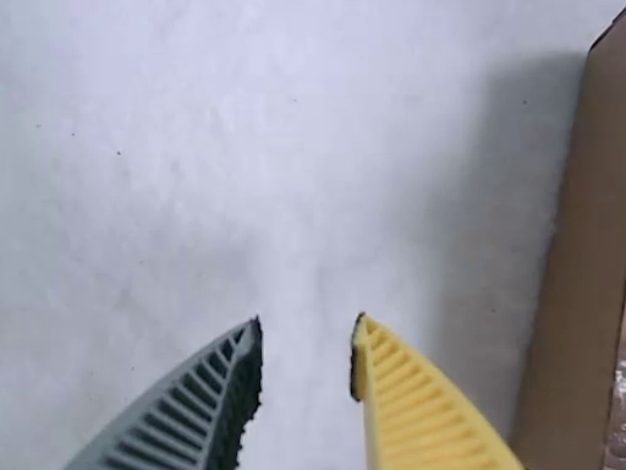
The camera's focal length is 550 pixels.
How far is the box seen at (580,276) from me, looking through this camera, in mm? 156 mm
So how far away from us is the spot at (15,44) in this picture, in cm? 19.0 cm
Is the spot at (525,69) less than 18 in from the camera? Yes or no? yes
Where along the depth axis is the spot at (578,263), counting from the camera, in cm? 15.9 cm
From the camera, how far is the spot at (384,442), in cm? 9.1 cm
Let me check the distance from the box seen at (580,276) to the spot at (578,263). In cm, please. 0.5 cm
